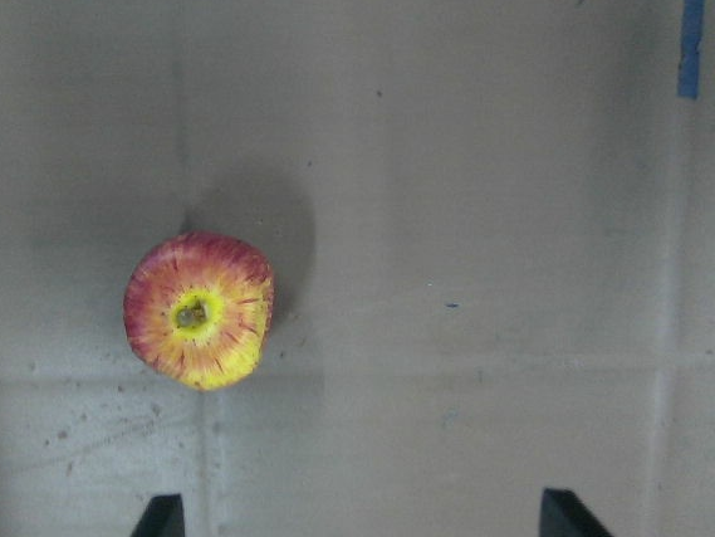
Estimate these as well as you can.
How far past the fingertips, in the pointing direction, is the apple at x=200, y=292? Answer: about 8.7 cm
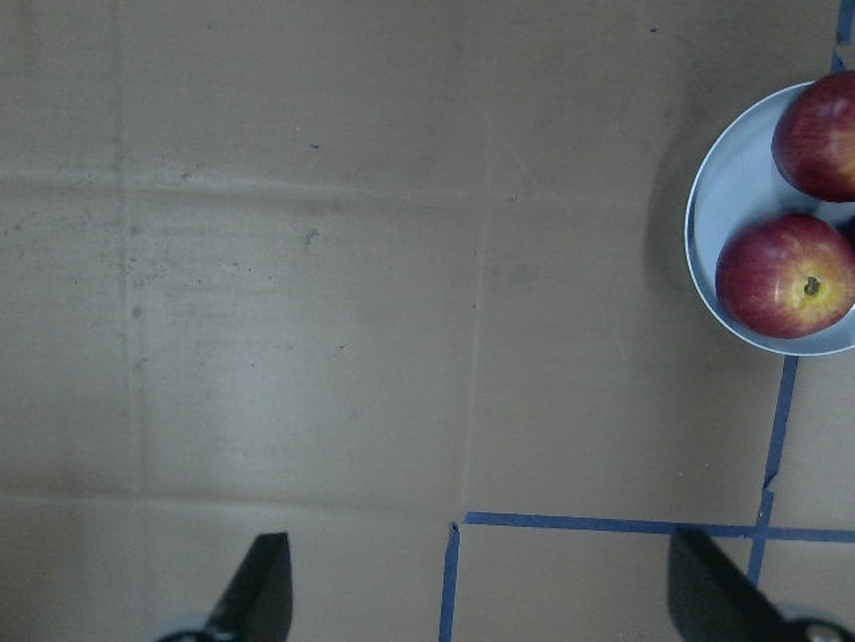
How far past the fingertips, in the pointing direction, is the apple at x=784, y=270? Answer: about 22.4 cm
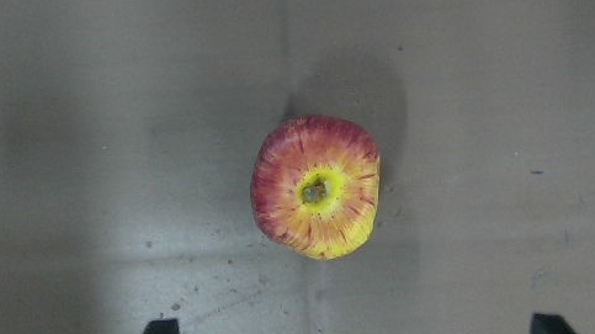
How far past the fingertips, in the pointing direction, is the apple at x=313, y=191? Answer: about 10.4 cm
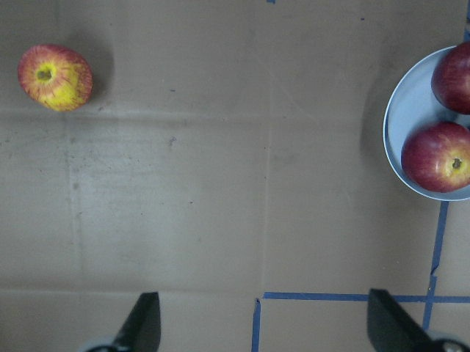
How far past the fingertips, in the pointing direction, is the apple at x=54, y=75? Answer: about 20.9 cm
